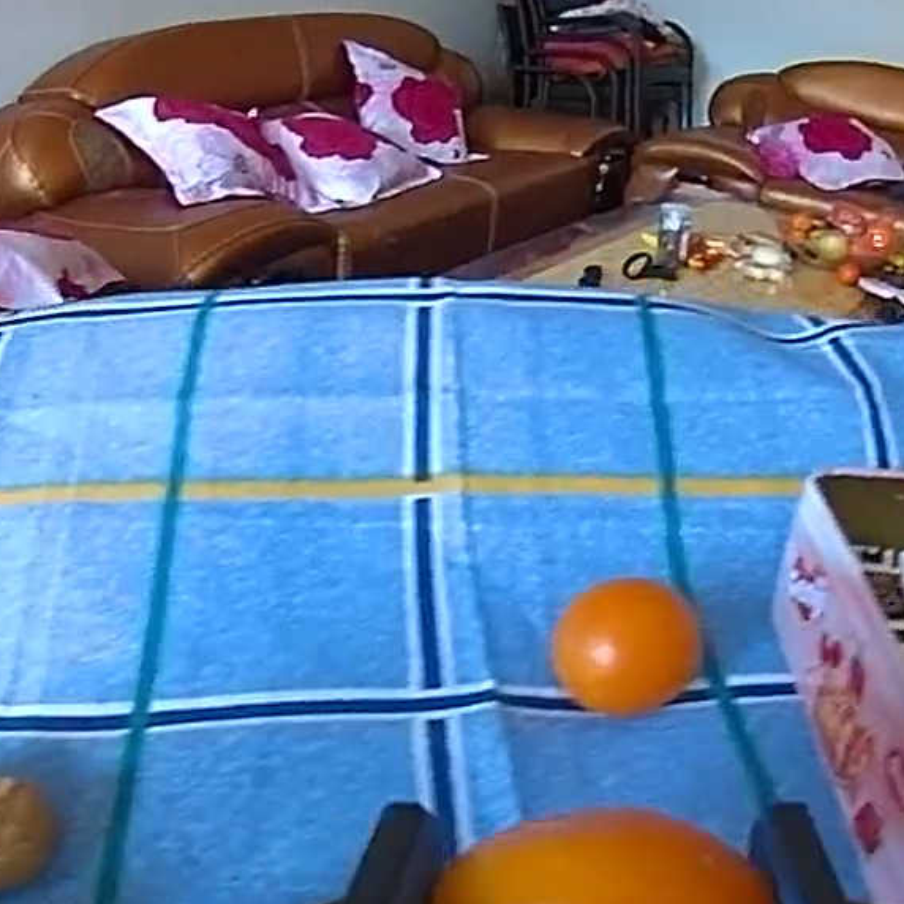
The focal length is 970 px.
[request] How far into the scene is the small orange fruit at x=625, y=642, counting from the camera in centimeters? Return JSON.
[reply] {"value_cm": 24.2}
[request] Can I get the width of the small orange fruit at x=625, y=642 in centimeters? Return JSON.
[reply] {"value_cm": 3.8}
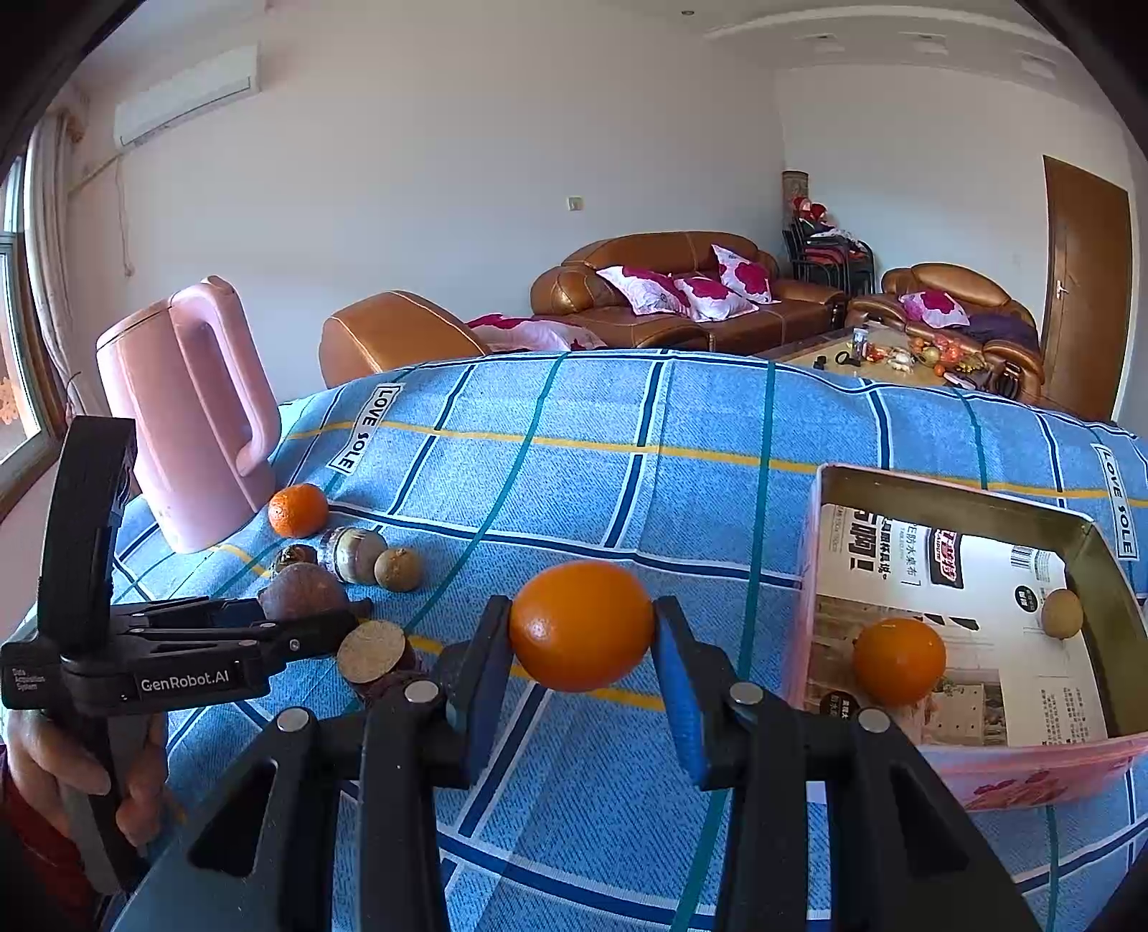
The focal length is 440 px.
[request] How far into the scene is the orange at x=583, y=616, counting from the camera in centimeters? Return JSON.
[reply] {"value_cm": 10.3}
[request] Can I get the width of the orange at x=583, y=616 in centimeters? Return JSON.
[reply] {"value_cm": 3.6}
